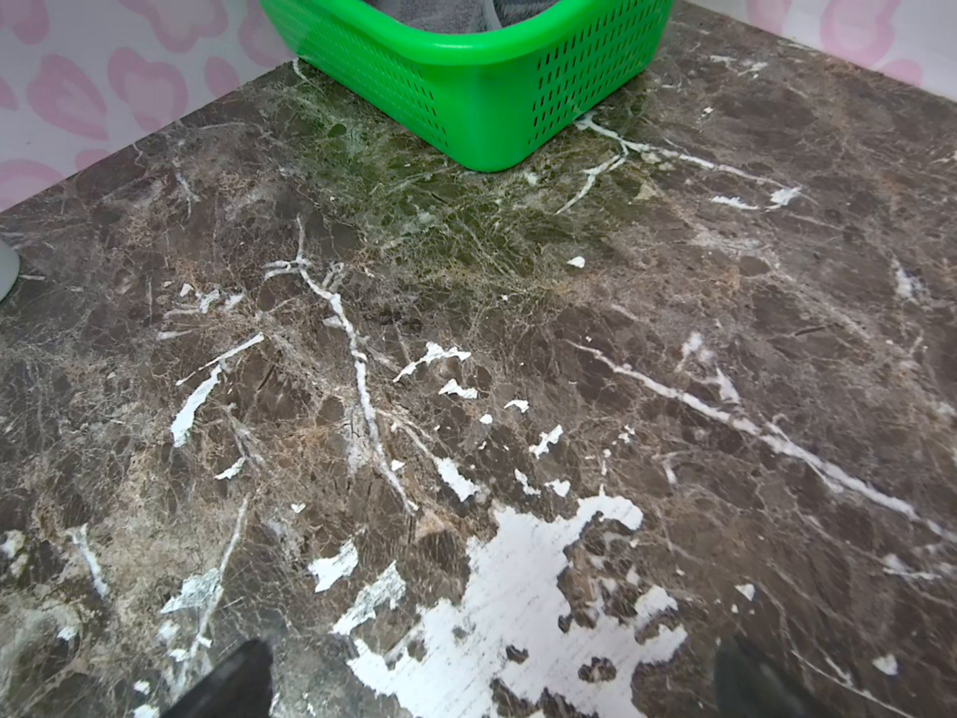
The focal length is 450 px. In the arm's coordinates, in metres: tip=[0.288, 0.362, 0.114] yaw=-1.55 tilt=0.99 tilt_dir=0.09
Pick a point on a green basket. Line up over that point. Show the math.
Green basket: at (483, 93)
Spot straight below the gripper: (514, 672)
Gap right in the picture ~ -0.003 m
Gap up in the picture ~ 0.274 m
Picture right, in the arm's axes = (cos(yaw), sin(yaw)) = (cos(-1.55), sin(-1.55)) = (0.021, -1.000)
Picture up, in the arm's axes = (-sin(yaw), cos(yaw)) = (1.000, 0.021)
Move = gap right * picture right + gap up * picture up = -0.003 * (0.021, -1.000) + 0.274 * (1.000, 0.021) = (0.274, 0.009) m
Goal = tip + move = (0.288, 0.362) + (0.274, 0.009) = (0.562, 0.371) m
Distance to move = sqrt(0.274**2 + 0.009**2) = 0.274 m
Lined up before moving (within 0.02 m)? 0.274 >= 0.02, so no
